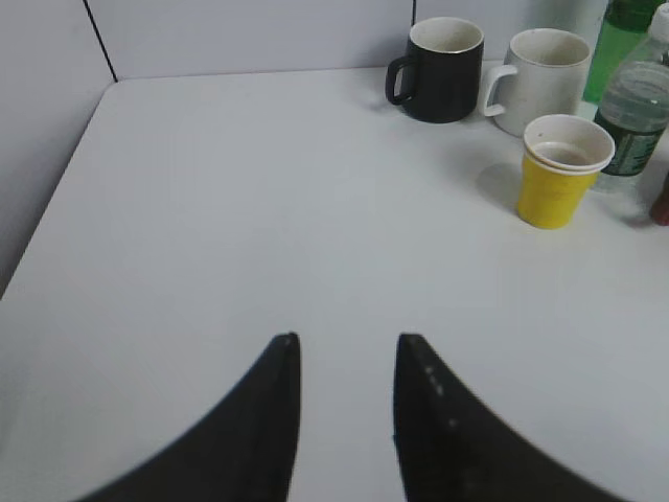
Q: In this picture, how far from the camera is pixel x=668, y=300?
A: Looking through the camera, pixel x=668, y=300 is about 41.0 centimeters away.
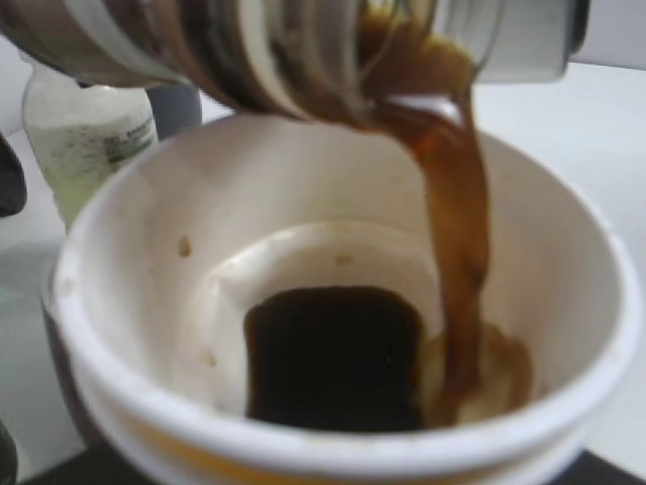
Q: In this picture, how far from the camera is pixel x=635, y=249?
A: Looking through the camera, pixel x=635, y=249 is about 29.1 centimeters away.
